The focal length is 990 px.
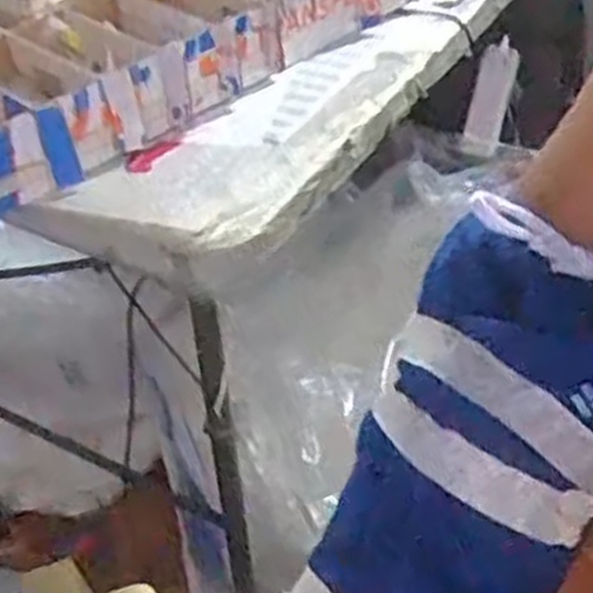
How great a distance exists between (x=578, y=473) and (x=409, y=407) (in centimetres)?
6.2

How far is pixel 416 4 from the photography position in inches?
44.13

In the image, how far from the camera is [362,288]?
45.18 inches

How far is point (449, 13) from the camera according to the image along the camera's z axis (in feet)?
3.703

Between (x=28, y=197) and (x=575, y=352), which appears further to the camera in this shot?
(x=28, y=197)

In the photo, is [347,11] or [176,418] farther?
[176,418]

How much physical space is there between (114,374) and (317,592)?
3.723ft

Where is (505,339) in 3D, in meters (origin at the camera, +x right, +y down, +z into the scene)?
(0.070, 0.014, 0.331)

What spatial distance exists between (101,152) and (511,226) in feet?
2.085

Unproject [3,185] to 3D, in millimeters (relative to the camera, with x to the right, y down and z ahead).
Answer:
(-252, -96, 854)

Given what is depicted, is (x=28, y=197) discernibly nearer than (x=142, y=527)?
Yes

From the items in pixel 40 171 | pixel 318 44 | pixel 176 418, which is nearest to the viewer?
pixel 40 171

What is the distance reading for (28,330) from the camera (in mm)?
1352

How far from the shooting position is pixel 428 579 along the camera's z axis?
0.337m

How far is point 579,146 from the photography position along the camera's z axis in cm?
34.2

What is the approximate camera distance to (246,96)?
98.9 centimetres

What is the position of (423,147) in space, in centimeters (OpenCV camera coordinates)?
(15.3, -17.9, 119.6)

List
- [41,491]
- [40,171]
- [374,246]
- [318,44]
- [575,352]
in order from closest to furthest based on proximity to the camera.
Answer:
[575,352], [40,171], [318,44], [374,246], [41,491]

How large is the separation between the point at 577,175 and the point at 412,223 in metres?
0.844

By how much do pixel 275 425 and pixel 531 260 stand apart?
0.770 m

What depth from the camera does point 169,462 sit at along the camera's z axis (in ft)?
4.765

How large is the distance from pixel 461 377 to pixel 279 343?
78.1cm

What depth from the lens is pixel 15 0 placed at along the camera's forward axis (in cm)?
111.4
